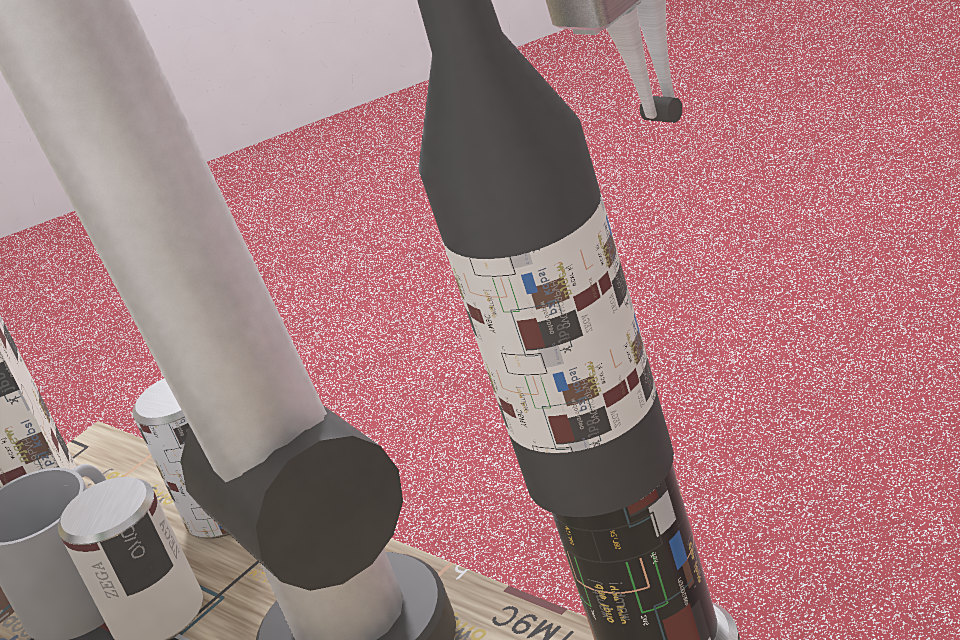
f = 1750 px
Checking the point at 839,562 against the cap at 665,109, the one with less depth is the cap at 665,109.
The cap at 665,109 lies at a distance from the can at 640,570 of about 44 centimeters.
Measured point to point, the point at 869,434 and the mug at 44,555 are 158 centimeters apart.
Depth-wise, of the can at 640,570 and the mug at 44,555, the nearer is the can.
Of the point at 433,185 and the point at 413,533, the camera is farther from the point at 413,533.
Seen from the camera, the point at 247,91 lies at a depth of 411 centimeters.
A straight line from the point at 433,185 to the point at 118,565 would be 59 centimeters long.
